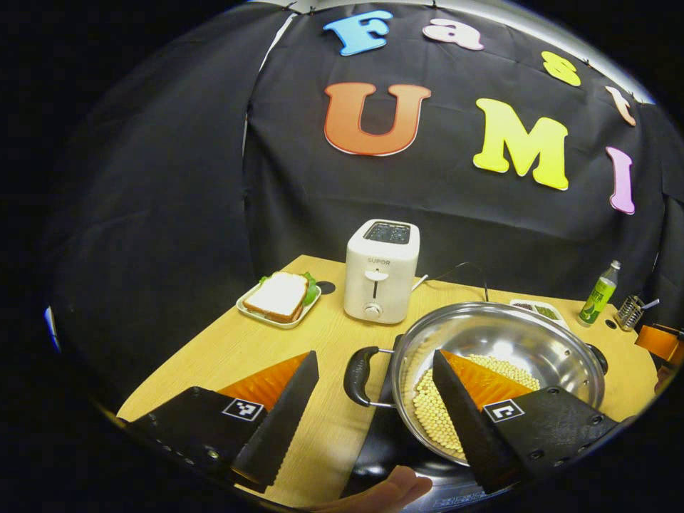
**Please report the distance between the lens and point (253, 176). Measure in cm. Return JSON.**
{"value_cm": 61.4}

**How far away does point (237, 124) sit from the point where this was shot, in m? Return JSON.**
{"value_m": 0.514}

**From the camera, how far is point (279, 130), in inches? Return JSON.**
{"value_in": 22.6}

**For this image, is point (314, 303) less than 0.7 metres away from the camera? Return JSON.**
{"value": true}

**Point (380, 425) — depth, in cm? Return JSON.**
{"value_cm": 16.9}

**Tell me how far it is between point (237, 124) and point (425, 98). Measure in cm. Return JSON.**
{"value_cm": 55.0}

